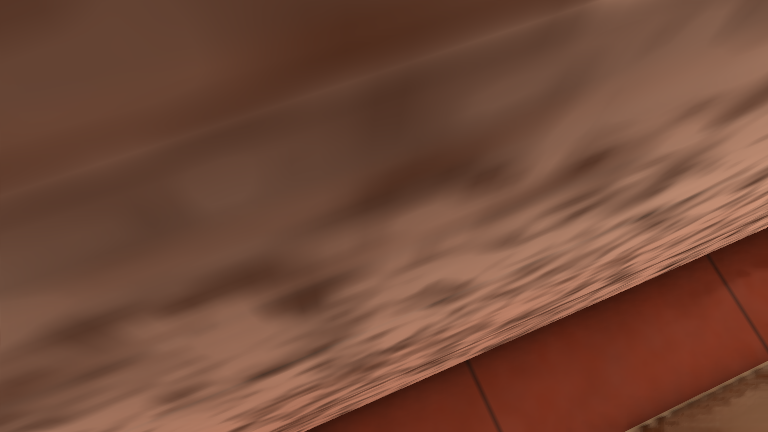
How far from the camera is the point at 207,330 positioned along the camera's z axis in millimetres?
198

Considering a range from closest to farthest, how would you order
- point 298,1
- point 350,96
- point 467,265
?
point 298,1 → point 350,96 → point 467,265

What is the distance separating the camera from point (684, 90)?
0.177 m

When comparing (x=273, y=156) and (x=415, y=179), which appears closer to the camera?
(x=273, y=156)

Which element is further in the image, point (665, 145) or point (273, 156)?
point (665, 145)

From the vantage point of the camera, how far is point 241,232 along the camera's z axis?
0.138 m

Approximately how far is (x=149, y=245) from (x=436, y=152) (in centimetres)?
6.7

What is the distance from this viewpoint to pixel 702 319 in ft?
3.165

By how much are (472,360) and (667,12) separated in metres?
0.839

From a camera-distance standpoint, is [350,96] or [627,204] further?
[627,204]

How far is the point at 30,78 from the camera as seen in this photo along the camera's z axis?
7.2cm

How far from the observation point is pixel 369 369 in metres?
0.494

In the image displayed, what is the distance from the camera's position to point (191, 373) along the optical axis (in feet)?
0.803

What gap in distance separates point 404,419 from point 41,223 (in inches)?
33.07

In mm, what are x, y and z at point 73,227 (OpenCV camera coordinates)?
(-55, 2, 106)

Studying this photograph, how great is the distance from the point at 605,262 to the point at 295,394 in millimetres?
270

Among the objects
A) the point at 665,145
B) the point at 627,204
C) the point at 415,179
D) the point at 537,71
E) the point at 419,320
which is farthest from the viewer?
the point at 419,320

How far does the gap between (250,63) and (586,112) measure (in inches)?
4.10

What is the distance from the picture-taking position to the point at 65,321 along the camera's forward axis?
143 millimetres

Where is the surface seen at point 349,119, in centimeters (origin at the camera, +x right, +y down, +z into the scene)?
(-0.6, -1.8, 11.2)

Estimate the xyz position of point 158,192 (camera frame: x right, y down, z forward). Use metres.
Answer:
(-0.040, -0.004, 0.107)

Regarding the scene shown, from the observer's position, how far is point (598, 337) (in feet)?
3.097

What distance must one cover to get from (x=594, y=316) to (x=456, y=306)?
0.654 metres
